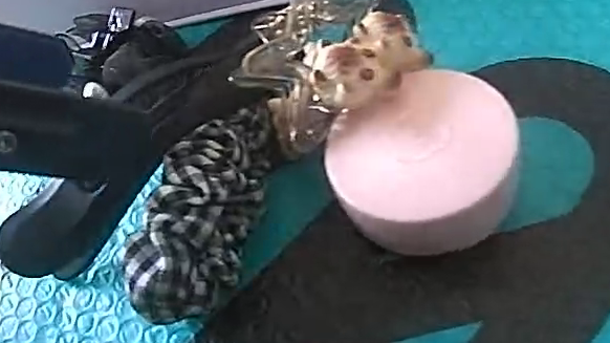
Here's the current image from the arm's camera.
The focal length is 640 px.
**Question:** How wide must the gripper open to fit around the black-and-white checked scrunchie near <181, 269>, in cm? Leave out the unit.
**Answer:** 2.8

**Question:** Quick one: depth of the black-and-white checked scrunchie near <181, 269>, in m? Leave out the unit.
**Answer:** 0.152

